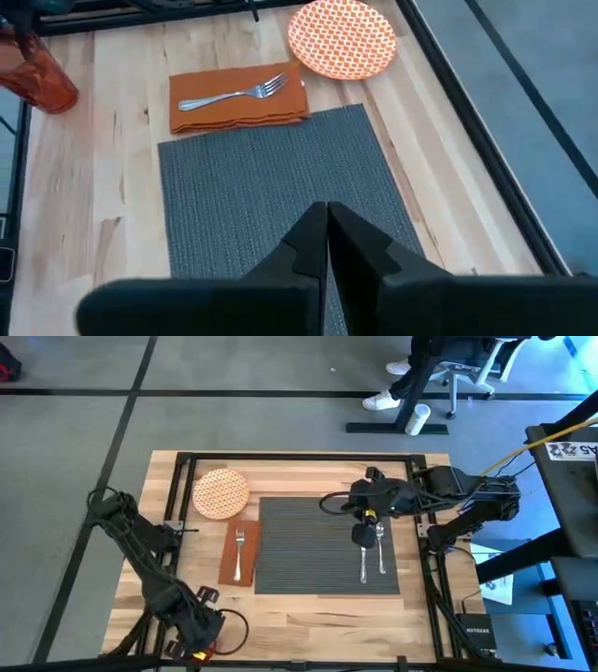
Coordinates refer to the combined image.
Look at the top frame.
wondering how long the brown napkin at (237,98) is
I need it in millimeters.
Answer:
231 millimeters.
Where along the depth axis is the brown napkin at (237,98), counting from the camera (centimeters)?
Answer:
52.5 centimeters.
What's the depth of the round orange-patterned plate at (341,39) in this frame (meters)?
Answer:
0.597 meters.
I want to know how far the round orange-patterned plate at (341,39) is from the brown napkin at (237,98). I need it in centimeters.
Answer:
24.3 centimeters.
